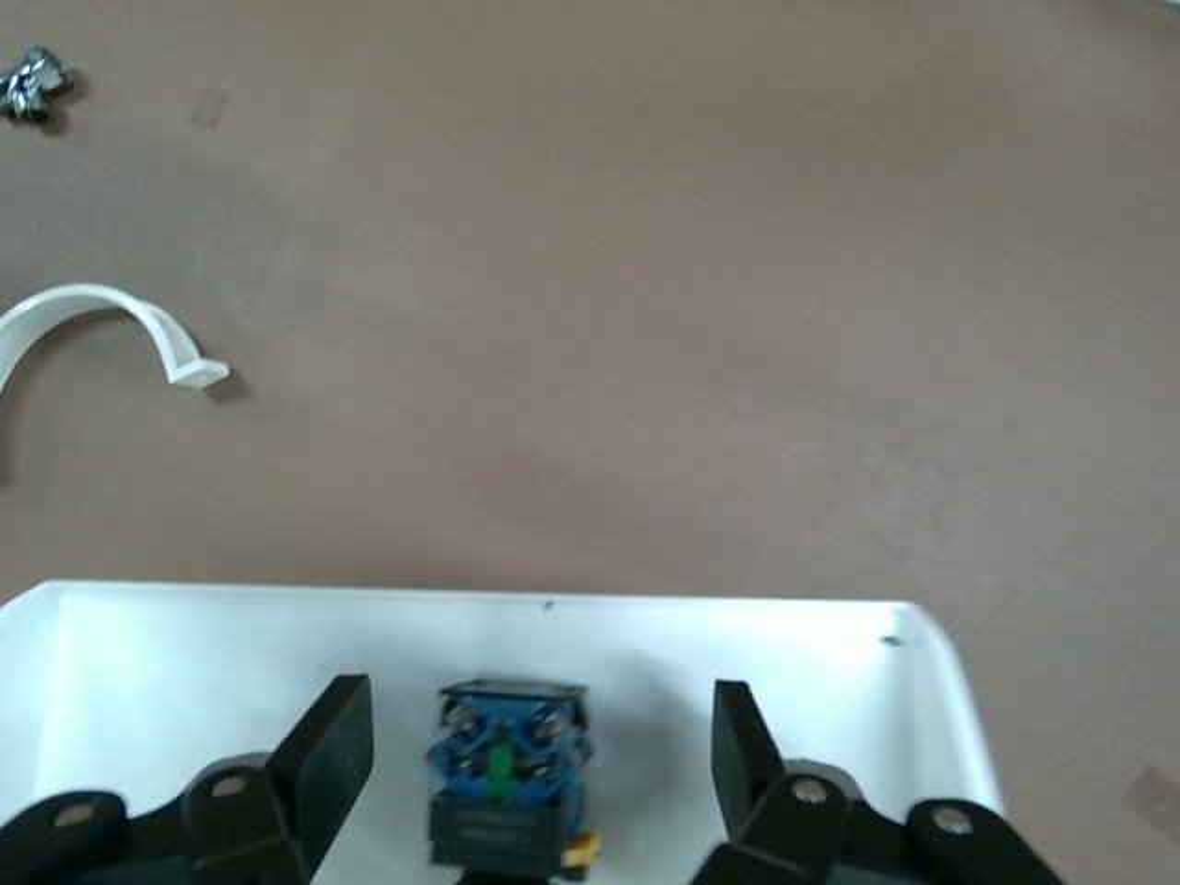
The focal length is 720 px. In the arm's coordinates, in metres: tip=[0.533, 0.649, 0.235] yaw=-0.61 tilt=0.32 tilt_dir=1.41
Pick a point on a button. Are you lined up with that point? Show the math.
Button: pixel (506, 775)
Where the gripper would land: (558, 695)
Offset right in the image ≈ -0.012 m
Offset up in the image ≈ -0.018 m
Image right, in the arm's axes = (cos(yaw), sin(yaw)) = (cos(-0.61), sin(-0.61)) = (0.820, -0.573)
Image up, in the arm's axes = (-sin(yaw), cos(yaw)) = (0.573, 0.820)
Move = offset right × image right + offset up × image up = -0.012 × (0.820, -0.573) + (-0.018) × (0.573, 0.820) = (-0.020, -0.008) m
Target = tip + move = (0.533, 0.649) + (-0.020, -0.008) = (0.513, 0.641) m
Distance to move = √((-0.020)² + (-0.008)²) = 0.022 m
Lined up (within 0.02 m)? 0.022 ≥ 0.02, so no
